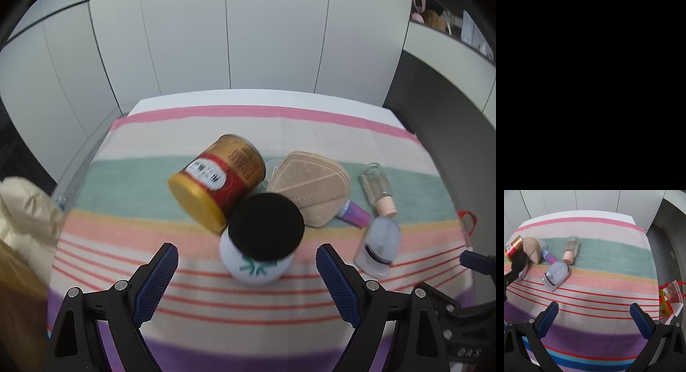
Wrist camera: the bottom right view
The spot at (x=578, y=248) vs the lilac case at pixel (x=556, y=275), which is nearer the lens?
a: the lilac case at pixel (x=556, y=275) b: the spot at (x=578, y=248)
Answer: a: the lilac case at pixel (x=556, y=275)
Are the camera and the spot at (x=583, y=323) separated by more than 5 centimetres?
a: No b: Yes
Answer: b: Yes
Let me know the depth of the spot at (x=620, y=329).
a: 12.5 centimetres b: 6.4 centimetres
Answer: a: 12.5 centimetres
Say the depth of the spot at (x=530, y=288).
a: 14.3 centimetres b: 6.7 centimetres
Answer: a: 14.3 centimetres
